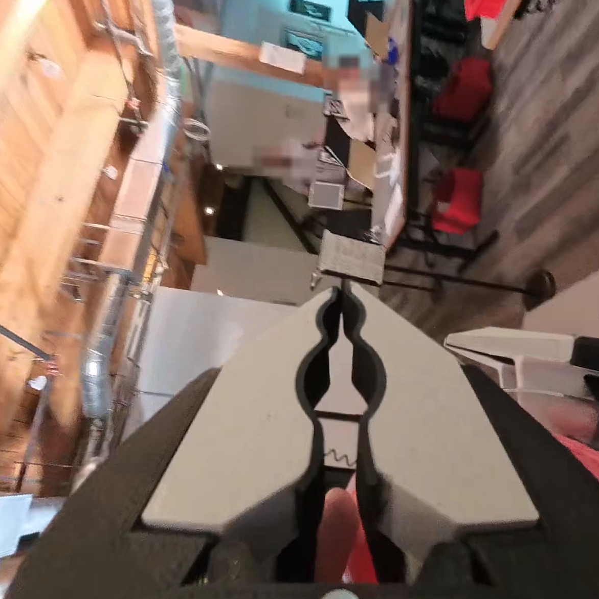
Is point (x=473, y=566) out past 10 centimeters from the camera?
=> No
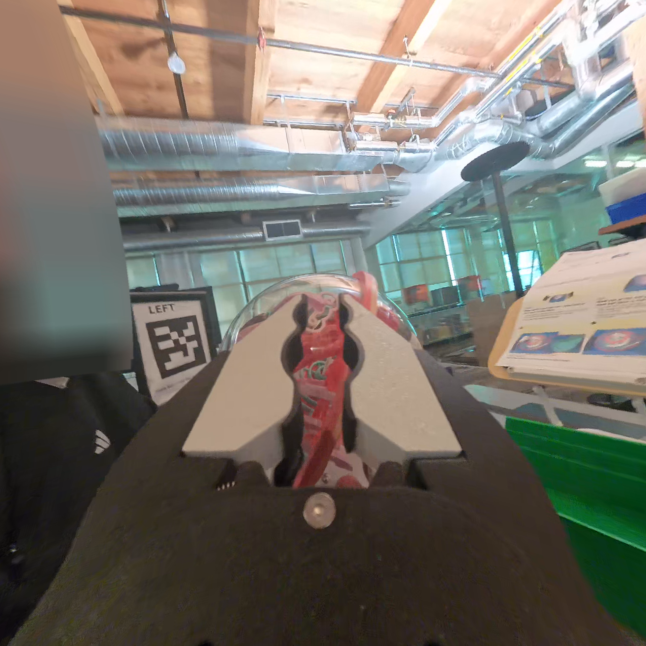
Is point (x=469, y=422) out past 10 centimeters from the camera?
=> No
